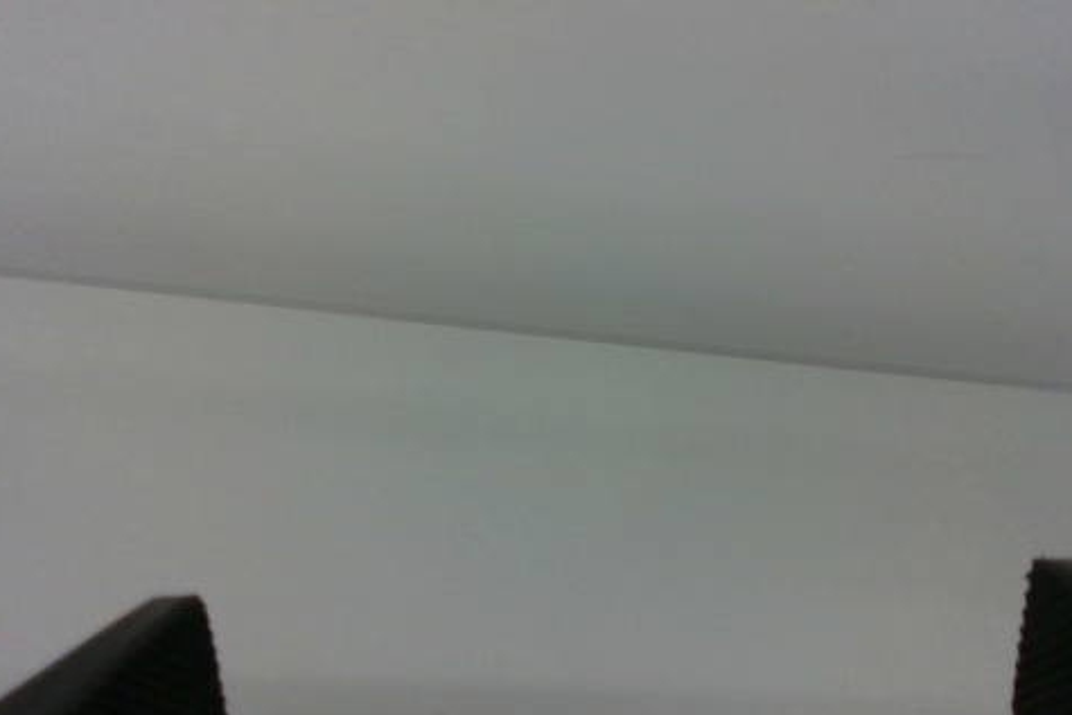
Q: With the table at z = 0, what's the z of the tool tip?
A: I'd estimate 0.174 meters.
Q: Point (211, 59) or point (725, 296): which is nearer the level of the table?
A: It's point (725, 296).
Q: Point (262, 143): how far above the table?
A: It's 0.075 meters up.
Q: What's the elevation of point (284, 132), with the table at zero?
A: Its height is 0.083 meters.
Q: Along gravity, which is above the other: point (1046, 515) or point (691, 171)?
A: Point (691, 171) is higher.
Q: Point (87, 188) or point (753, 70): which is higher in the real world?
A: It's point (753, 70).
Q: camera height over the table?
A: The camera is at 0.258 meters.
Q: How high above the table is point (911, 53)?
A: It's 0.182 meters up.
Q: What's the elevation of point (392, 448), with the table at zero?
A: It's 0.000 meters up.
